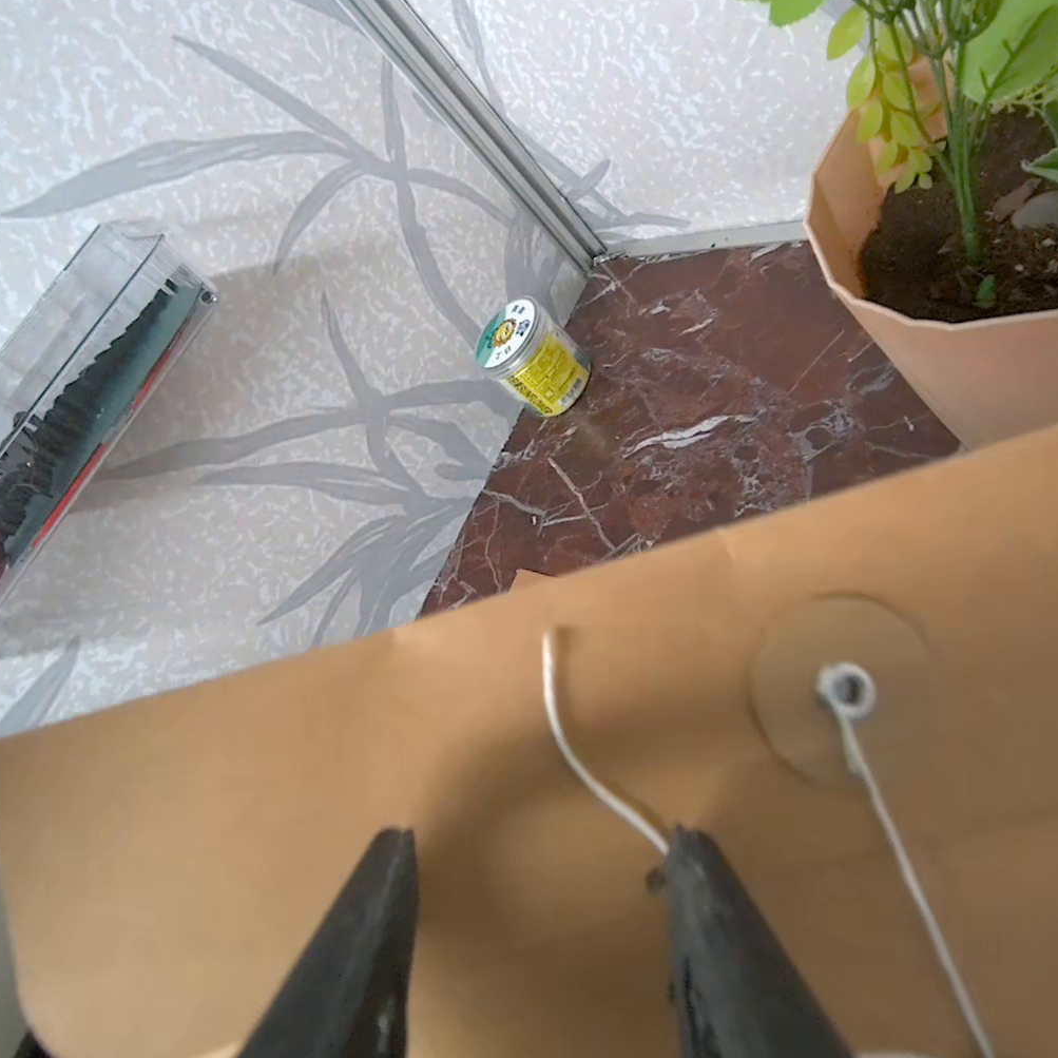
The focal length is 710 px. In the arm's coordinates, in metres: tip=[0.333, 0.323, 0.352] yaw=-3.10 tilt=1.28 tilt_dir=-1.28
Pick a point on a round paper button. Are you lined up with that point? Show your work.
Round paper button: at (846, 689)
Spot straight below the gripper: (576, 873)
Error right in the image ≈ 0.041 m
Error up in the image ≈ 0.016 m
Image right, in the arm's axes = (cos(yaw), sin(yaw)) = (cos(-3.10), sin(-3.10)) = (-0.999, -0.042)
Image up, in the arm's axes = (-sin(yaw), cos(yaw)) = (0.042, -0.999)
Move = error right * image right + error up * image up = 0.041 * (-0.999, -0.042) + 0.016 * (0.042, -0.999) = (-0.040, -0.018) m
Goal = tip + move = (0.333, 0.323) + (-0.040, -0.018) = (0.293, 0.305) m
Distance to move = sqrt((-0.040)^2 + (-0.018)^2) = 0.044 m
Lined up (within 0.02 m)? 0.044 >= 0.02, so no
